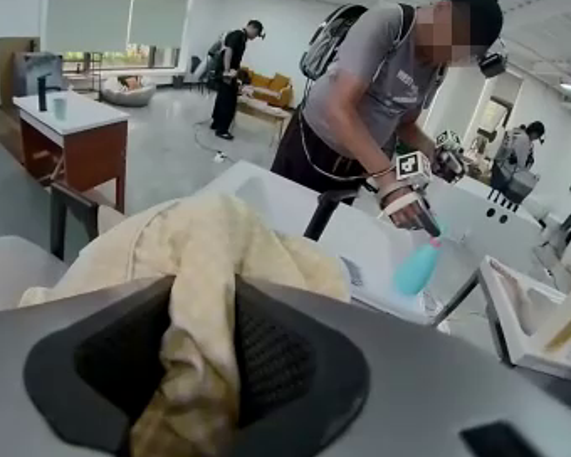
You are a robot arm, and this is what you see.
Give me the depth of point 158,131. About 2.66 m from the camera.
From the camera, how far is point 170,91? I'd estimate 4.24 m.
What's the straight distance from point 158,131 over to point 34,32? Close to 2.28 m.
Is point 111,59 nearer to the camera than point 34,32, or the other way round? It's point 34,32.
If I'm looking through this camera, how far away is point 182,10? That's 3.62 m.
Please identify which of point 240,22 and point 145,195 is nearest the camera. Point 145,195 is closer.
